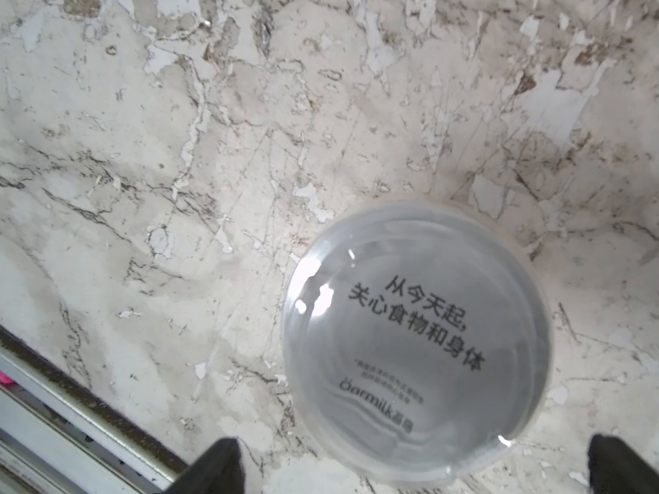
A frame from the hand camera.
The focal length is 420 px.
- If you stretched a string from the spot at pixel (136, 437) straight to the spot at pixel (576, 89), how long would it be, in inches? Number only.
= 9.8
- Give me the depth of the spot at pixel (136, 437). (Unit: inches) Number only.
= 9.3
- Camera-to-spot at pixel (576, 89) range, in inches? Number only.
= 5.1
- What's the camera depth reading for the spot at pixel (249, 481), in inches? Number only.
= 8.4
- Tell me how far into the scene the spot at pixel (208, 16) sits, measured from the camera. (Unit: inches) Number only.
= 6.7
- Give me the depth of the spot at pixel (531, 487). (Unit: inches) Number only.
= 6.5
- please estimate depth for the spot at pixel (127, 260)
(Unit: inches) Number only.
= 8.3
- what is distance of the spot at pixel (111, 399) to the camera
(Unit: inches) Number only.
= 9.2
